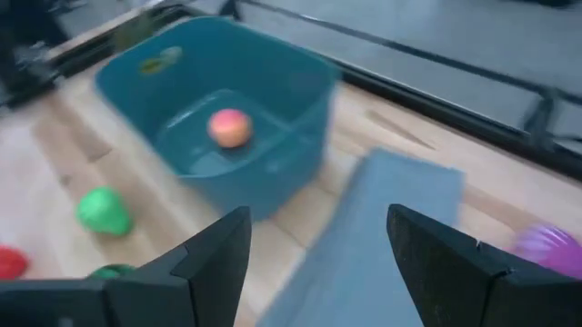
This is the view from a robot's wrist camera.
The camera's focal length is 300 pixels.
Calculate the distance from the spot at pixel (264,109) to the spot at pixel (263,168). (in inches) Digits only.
8.3
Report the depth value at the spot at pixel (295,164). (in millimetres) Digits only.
287
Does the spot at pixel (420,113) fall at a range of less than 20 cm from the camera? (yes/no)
no
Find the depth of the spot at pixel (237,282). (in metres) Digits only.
0.088
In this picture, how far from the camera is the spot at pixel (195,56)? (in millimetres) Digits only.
435
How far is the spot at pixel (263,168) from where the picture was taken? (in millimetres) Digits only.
249
